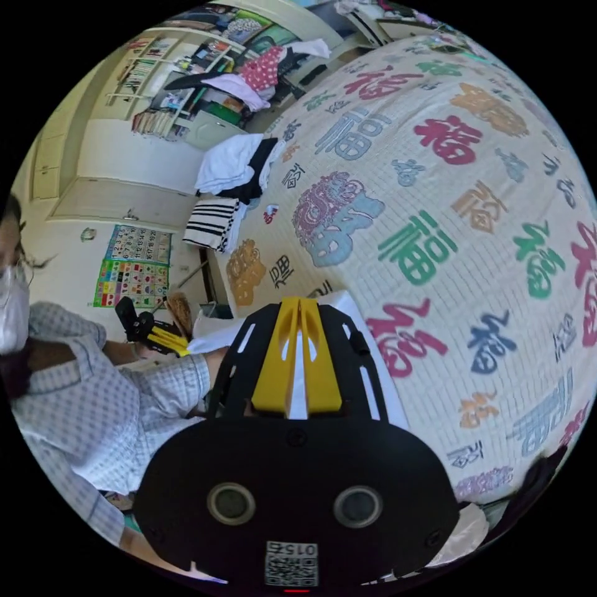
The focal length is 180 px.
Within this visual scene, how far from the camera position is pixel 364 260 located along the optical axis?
0.240 m

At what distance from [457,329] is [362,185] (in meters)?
0.251

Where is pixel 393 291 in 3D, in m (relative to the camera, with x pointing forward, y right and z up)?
(0.214, 0.123, 0.016)

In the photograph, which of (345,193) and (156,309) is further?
(156,309)

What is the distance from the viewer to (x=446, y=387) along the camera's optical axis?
162mm

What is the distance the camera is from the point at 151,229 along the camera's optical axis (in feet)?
4.309

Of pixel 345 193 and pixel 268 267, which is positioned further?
pixel 268 267

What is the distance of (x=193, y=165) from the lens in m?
1.609

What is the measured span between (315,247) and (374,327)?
164mm

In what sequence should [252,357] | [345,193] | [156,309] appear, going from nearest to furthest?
[252,357], [345,193], [156,309]

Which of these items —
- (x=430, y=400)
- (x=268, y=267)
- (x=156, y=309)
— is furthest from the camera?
(x=156, y=309)

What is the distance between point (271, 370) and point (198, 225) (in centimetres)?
62.1

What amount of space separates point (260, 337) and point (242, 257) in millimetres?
412

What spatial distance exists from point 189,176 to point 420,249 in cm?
280.5

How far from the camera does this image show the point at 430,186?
169 mm

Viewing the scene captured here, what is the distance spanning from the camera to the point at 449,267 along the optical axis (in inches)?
6.49

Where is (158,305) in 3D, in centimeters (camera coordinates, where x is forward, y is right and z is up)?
(110.4, -111.0, -1.1)

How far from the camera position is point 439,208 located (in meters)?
0.166

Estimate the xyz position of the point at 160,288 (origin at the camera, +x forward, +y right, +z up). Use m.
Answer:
(1.196, -1.189, 0.129)

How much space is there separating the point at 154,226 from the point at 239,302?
181.6 cm

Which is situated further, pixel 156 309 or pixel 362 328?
pixel 156 309

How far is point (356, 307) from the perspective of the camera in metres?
0.247

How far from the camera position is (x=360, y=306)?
0.244 metres
